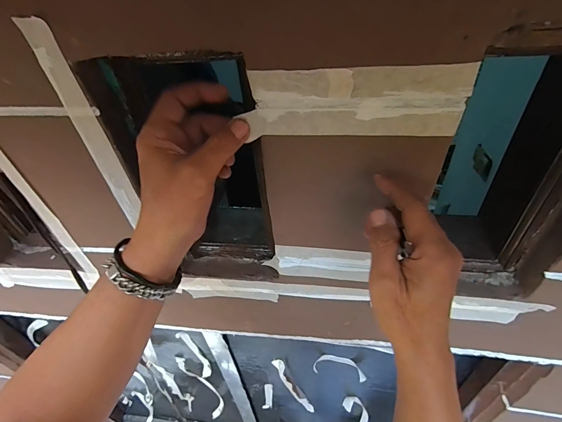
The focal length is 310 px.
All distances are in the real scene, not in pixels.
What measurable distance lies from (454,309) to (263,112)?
1.163ft

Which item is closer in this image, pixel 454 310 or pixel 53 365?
pixel 53 365

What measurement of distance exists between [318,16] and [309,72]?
25.9 cm

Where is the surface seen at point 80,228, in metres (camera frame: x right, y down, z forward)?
(-0.270, 0.024, 0.424)

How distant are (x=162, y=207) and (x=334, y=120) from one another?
0.16 m

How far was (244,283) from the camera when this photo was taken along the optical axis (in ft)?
1.47

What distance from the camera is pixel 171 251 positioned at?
0.836 ft

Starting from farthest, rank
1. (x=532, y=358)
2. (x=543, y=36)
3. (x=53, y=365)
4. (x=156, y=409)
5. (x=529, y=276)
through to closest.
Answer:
1. (x=156, y=409)
2. (x=532, y=358)
3. (x=529, y=276)
4. (x=53, y=365)
5. (x=543, y=36)

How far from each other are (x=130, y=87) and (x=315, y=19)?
10.68 inches

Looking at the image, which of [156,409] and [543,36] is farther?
[156,409]

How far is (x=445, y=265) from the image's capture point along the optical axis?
0.753ft

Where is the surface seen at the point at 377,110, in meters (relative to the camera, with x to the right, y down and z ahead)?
(0.078, -0.080, 0.251)

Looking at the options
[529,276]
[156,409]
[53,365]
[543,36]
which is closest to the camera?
[543,36]

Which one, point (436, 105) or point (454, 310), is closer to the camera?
point (436, 105)

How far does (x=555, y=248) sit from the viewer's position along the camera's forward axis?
0.33 meters

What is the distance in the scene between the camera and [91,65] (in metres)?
0.28

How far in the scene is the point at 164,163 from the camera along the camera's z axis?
9.60 inches

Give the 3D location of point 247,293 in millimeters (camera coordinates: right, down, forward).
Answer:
(-50, 121, 463)

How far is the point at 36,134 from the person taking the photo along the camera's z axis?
1.109ft

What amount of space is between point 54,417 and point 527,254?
19.99 inches

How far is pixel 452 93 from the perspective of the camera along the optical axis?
0.23 metres

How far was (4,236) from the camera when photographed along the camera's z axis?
503mm

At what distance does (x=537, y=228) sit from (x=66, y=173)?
55.3cm
